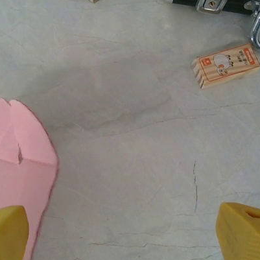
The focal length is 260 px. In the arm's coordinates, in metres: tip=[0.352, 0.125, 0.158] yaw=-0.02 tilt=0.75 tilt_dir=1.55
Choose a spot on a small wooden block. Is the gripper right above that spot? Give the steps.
Small wooden block: at (226, 65)
Spot straight below the gripper: (121, 207)
Offset right in the picture ~ 0.104 m
Offset up in the picture ~ 0.132 m
Picture right, in the arm's axes = (cos(yaw), sin(yaw)) = (cos(-0.02), sin(-0.02)) = (1.000, -0.020)
Picture up, in the arm's axes = (-sin(yaw), cos(yaw)) = (0.020, 1.000)
Move = offset right * picture right + offset up * picture up = 0.104 * (1.000, -0.020) + 0.132 * (0.020, 1.000) = (0.107, 0.130) m
Goal = tip + move = (0.352, 0.125) + (0.107, 0.130) = (0.459, 0.255) m
Length of the move = sqrt(0.107**2 + 0.130**2) = 0.168 m
Lined up (within 0.02 m)? 0.168 >= 0.02, so no
